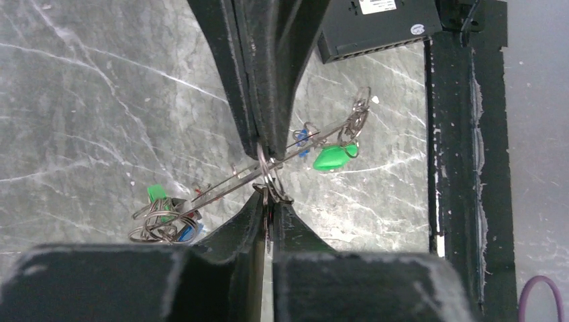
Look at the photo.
| pixel (x=313, y=200) depth (from camera) (centimetres) | 35.1 |
| deeper of pixel (x=419, y=285) and pixel (x=54, y=15) | pixel (x=54, y=15) |
| pixel (x=13, y=80) vs pixel (x=547, y=204) nearer | pixel (x=13, y=80) |
| pixel (x=191, y=173) camera depth (centimetres) | 32.6 |
| camera range to pixel (x=543, y=197) (centimetres) | 41.1 |
